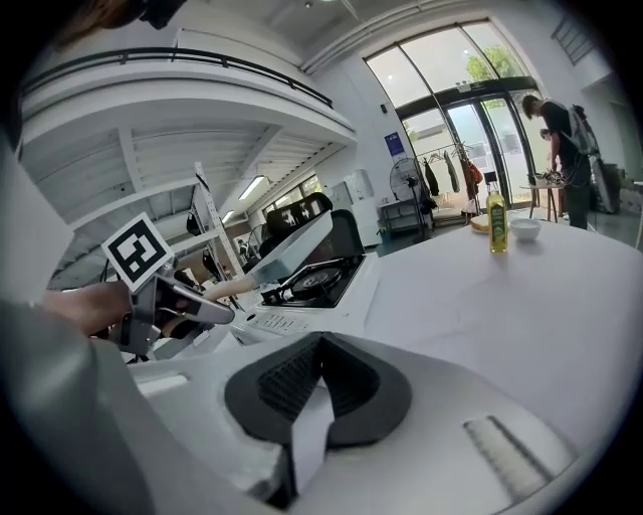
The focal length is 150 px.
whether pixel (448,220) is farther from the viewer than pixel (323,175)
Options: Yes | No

No

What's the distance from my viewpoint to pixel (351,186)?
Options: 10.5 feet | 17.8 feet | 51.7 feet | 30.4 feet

10.5 feet

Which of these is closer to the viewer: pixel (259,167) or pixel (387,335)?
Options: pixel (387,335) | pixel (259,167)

pixel (387,335)

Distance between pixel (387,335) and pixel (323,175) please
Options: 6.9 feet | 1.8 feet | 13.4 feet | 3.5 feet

13.4 feet

